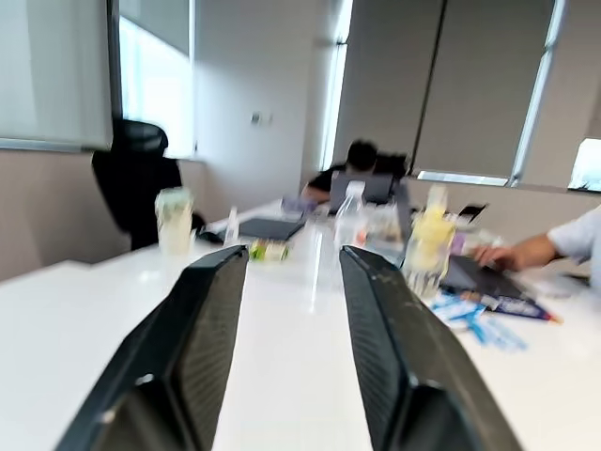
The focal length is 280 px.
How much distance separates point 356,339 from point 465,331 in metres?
0.554

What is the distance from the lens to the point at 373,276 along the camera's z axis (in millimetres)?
71

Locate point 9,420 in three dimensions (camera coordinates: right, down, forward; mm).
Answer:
(-295, 179, 275)

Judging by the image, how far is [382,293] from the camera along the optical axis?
0.214ft

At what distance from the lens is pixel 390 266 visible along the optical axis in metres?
0.076

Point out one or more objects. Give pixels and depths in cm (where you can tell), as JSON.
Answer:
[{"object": "lidded cup", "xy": [174, 219], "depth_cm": 78.3}, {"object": "clear bottle", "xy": [349, 215]}]

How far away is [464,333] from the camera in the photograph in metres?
0.518

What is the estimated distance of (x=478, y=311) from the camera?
610 millimetres

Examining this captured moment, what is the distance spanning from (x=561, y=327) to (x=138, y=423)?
77.3 cm

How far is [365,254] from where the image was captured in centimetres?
8.4

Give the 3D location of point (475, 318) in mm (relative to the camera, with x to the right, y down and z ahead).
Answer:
(351, 155, 580)

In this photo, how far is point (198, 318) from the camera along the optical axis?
2.36 inches

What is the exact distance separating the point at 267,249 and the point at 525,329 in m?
0.615

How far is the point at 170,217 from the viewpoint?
0.779 metres
